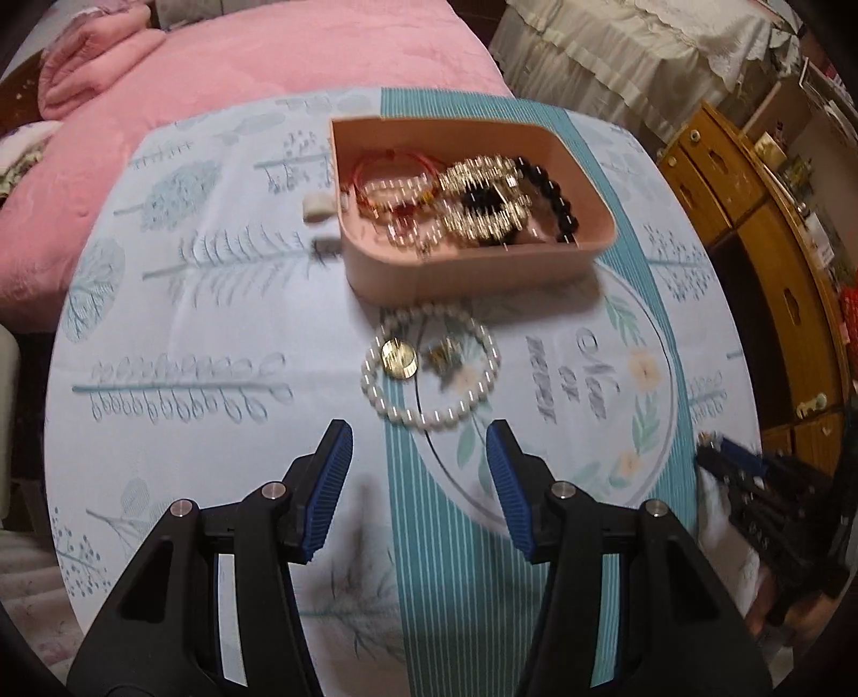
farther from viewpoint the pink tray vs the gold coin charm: pink tray
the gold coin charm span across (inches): 0.8
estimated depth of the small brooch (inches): 7.3
